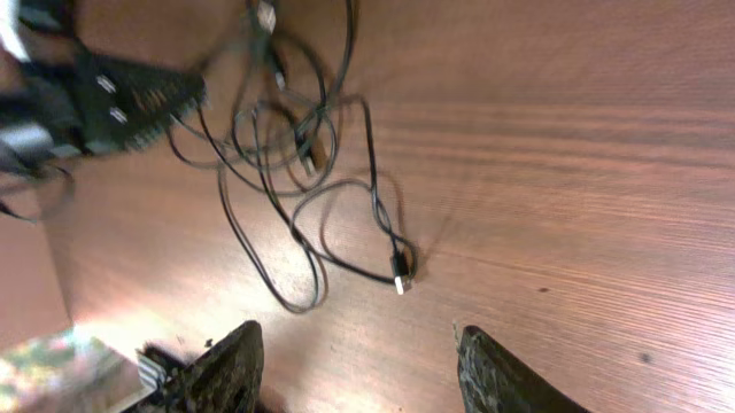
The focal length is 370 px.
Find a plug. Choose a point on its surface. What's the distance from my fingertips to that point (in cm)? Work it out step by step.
Where the fingertips would meet: at (363, 342), depth ≈ 9.5 cm
Plug: at (399, 262), depth ≈ 29.6 cm
Forward = object depth - fingertip depth = 29.6 - 9.5 = 20.1 cm
Right of the fingertips ≈ 2.8 cm
Down from the fingertips ≈ 1.0 cm
Straight-line distance = √(forward² + right² + down²) = √(20.1² + 2.8² + 1.0²) = 20.3 cm
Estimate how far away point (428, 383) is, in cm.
31.0
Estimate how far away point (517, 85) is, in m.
0.224
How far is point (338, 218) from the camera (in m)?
0.325
